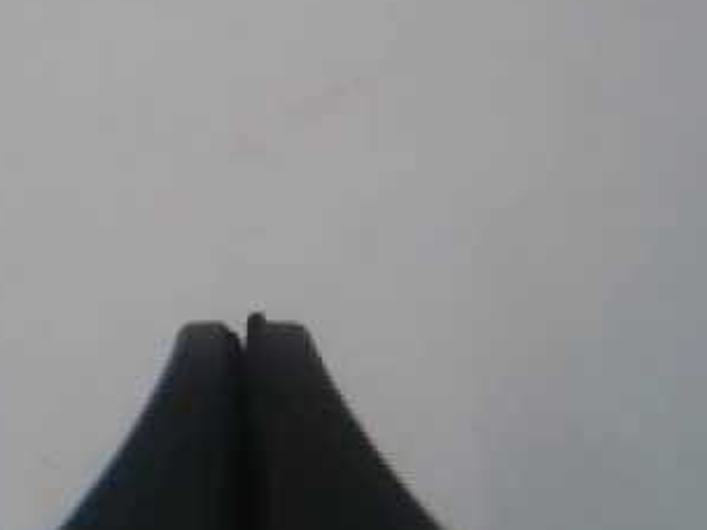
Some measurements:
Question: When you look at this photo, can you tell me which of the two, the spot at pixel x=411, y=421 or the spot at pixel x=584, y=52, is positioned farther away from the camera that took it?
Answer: The spot at pixel x=584, y=52

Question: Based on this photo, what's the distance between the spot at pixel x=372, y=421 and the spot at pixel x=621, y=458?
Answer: Approximately 1.9 inches

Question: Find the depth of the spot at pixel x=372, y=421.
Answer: Approximately 9.5 inches

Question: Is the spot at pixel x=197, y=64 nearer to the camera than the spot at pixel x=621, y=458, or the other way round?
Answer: The spot at pixel x=621, y=458

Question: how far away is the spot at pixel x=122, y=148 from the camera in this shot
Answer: Approximately 10.9 inches

